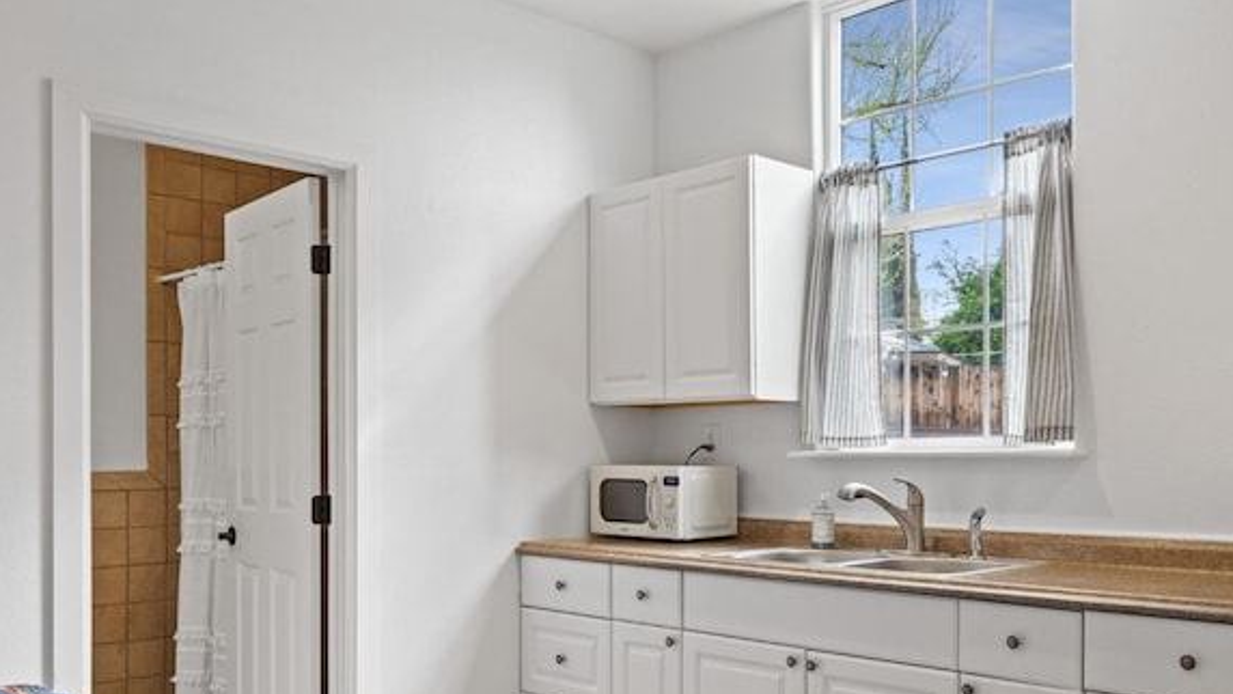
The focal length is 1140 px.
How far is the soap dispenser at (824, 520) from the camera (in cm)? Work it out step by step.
Opposite edges: (823, 493), (823, 548)
Real size ≈ 17.3 cm
Size in pixels = 548 − 493 = 55 px
Depth = focal length × real size ÷ size in pixels = 1140 × 17.3 ÷ 55 = 358.6 cm
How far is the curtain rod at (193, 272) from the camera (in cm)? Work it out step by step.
Opposite edges: (157, 282), (223, 265)
Real size ≈ 25.5 cm
Size in pixels = √((223 − 157)² + (282 − 265)²) = 68 px
Depth = focal length × real size ÷ size in pixels = 1140 × 25.5 ÷ 68 = 427.5 cm
